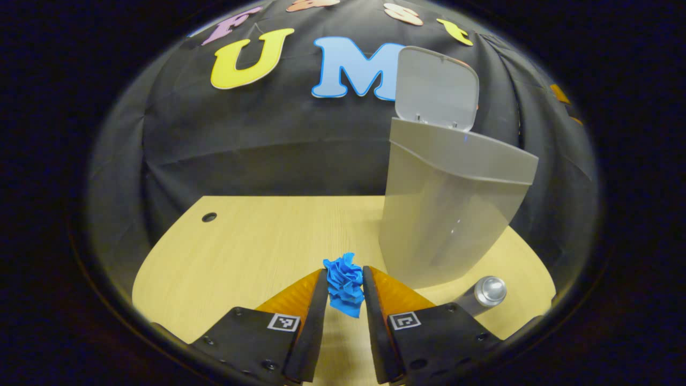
1. distance camera the garbage bin @ (450, 214)
Answer in a sentence.
The camera is 6.9 in from the garbage bin @ (450, 214).
2. Report the depth value at pixel (289, 205). Tell me briefly.
Roughly 21.9 in from the viewpoint.
3. How far back from the lens is pixel (303, 189)? Answer in a sentence.
Its depth is about 28.1 in.
